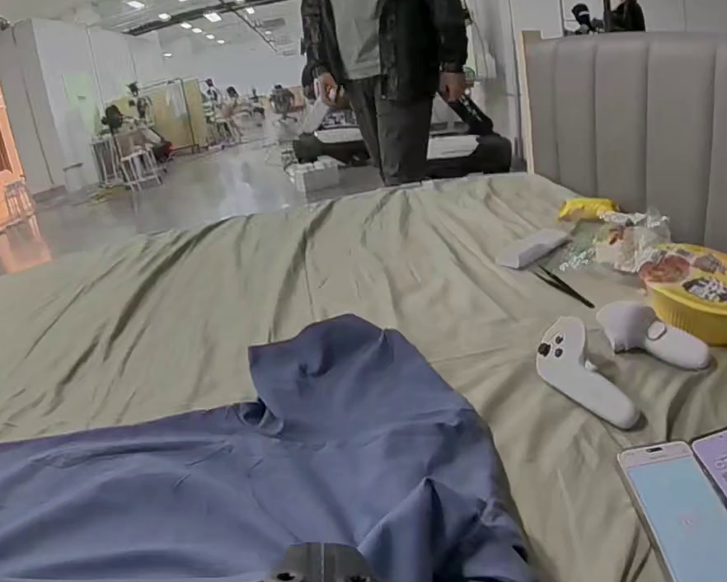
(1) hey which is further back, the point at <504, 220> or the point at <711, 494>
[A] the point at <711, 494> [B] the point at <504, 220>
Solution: [B]
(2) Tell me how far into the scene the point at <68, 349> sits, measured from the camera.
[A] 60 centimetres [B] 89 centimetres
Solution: [A]
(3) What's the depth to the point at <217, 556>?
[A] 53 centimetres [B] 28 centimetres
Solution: [B]
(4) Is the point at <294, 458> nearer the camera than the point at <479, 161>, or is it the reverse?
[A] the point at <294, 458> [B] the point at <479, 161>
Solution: [A]
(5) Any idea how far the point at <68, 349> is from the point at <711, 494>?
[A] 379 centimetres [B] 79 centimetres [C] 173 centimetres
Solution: [B]
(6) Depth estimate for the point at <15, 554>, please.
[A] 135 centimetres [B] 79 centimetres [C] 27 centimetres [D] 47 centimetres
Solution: [C]
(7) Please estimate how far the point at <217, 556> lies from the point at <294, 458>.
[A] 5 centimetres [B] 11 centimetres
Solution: [B]
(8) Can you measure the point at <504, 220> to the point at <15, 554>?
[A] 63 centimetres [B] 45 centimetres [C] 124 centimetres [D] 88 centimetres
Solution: [D]
